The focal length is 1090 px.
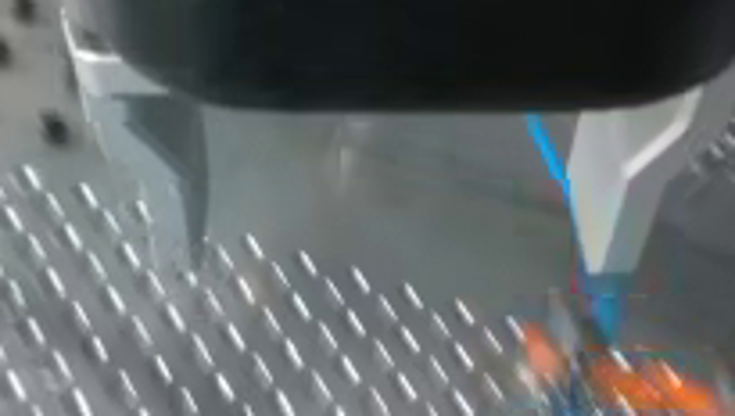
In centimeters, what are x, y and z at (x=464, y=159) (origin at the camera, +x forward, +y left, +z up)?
(45.6, -4.0, 2.0)

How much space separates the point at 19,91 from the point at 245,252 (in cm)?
10.5

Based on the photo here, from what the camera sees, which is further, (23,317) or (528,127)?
(528,127)

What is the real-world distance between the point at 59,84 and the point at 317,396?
15.7 centimetres

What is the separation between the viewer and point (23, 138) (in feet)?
1.252

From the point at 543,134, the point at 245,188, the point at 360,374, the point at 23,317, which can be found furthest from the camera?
the point at 543,134

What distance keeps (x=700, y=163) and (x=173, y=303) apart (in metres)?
0.267

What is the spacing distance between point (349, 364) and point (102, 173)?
0.111 metres

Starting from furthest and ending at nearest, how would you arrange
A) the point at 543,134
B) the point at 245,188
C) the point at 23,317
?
the point at 543,134, the point at 245,188, the point at 23,317

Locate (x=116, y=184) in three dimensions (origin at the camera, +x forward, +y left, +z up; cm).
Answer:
(38.2, 8.9, 0.8)

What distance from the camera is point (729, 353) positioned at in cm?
42.7

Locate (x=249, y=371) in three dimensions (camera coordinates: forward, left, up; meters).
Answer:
(0.348, 0.038, -0.052)

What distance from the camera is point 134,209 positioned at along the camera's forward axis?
37.7cm

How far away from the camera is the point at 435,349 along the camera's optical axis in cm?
38.1

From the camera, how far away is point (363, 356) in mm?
369

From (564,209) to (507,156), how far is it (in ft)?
0.110

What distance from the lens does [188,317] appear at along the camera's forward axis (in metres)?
0.355

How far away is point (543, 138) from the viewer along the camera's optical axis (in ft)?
1.568

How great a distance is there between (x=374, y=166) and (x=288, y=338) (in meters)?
0.098

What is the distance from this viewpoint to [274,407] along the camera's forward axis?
34.2 cm

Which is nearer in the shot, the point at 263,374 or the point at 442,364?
the point at 263,374

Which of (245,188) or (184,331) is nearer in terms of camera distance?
(184,331)

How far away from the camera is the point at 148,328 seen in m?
0.347
